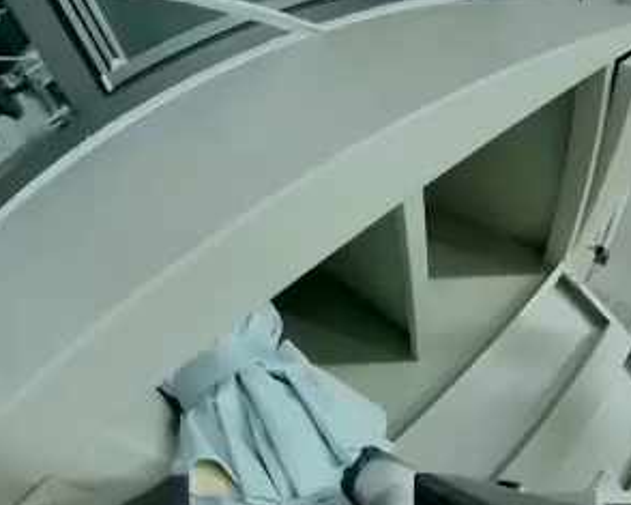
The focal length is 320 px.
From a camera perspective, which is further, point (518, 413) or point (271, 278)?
point (518, 413)

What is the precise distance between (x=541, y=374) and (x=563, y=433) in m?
0.07

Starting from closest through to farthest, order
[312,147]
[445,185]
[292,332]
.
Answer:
[312,147] < [292,332] < [445,185]

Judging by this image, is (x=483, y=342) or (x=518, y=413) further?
(x=483, y=342)

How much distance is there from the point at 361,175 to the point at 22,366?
117 mm

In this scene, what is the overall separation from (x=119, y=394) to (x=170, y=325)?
2.7 centimetres

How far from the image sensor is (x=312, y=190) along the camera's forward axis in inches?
3.80

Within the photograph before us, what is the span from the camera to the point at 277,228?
9.4 centimetres

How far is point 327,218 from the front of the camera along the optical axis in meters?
0.10

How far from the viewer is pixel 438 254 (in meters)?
0.46

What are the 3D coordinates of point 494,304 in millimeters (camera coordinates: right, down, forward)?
(225, 57, 375)

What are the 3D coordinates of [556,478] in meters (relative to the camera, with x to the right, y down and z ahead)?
(0.256, 0.217, 0.236)

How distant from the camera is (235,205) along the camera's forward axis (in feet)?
0.30

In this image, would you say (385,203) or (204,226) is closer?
(204,226)

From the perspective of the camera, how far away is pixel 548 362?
12.24 inches

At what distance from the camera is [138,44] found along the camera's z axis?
1.944 ft

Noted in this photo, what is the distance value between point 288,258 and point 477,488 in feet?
0.27

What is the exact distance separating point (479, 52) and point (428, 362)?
11.70 inches

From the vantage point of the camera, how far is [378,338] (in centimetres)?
38.2

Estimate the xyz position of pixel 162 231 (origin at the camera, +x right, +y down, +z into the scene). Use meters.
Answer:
(-0.047, -0.008, 0.096)

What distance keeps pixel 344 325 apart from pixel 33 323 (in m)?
0.36

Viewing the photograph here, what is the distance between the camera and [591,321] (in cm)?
33.3

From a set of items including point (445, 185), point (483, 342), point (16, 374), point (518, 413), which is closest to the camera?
point (16, 374)
